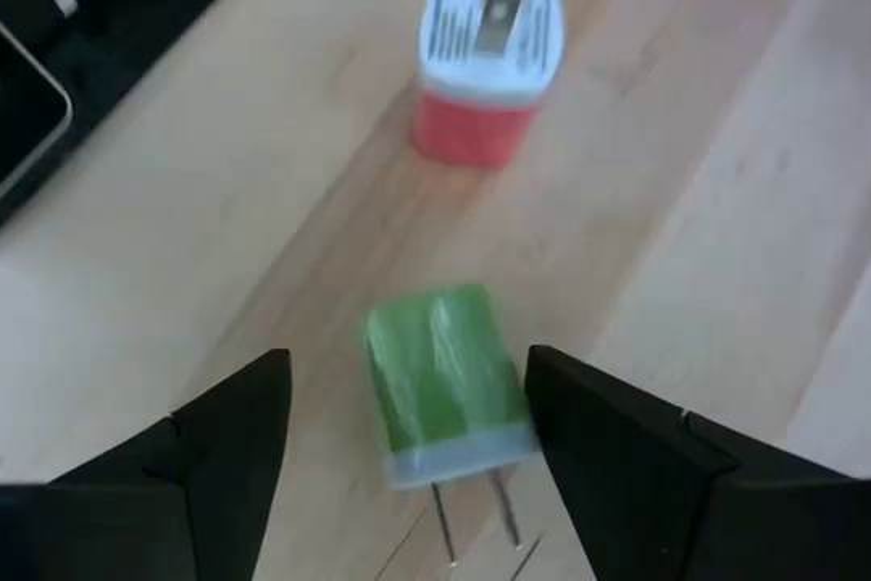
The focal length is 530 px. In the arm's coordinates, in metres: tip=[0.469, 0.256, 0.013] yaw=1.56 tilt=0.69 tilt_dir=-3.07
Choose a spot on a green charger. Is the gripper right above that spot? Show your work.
Green charger: pixel (442, 384)
Spot straight below the gripper: (423, 375)
Error right in the image ≈ 0.003 m
Error up in the image ≈ -0.004 m
Image right, in the arm's axes = (cos(yaw), sin(yaw)) = (cos(1.56), sin(1.56)) = (0.011, 1.000)
Image up, in the arm's axes = (-sin(yaw), cos(yaw)) = (-1.000, 0.011)
Move = error right × image right + error up × image up = 0.003 × (0.011, 1.000) + (-0.004) × (-1.000, 0.011) = (0.004, 0.003) m
Goal = tip + move = (0.469, 0.256) + (0.004, 0.003) = (0.473, 0.259) m
Distance to move = √(0.004² + 0.003²) = 0.005 m
Lined up (within 0.02 m)? 0.005 < 0.02, so yes
